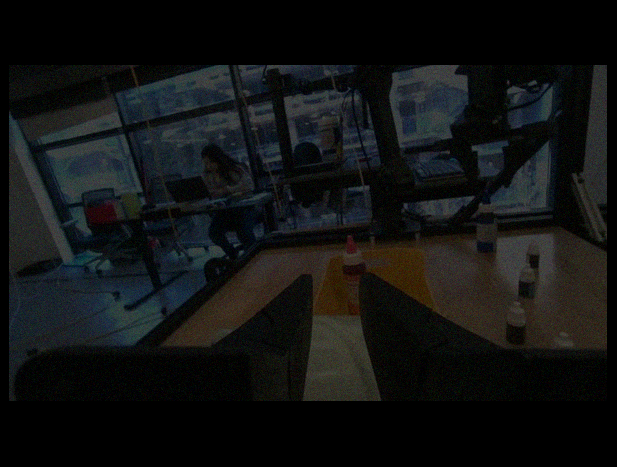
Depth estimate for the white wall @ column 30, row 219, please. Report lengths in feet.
12.3

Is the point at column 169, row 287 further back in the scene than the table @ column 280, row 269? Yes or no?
yes

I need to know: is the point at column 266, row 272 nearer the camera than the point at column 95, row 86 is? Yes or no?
yes

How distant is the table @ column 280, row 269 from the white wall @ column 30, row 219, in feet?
15.1

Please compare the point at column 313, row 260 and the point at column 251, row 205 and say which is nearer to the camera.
point at column 313, row 260

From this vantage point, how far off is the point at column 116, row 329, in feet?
7.4

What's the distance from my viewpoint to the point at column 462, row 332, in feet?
0.2

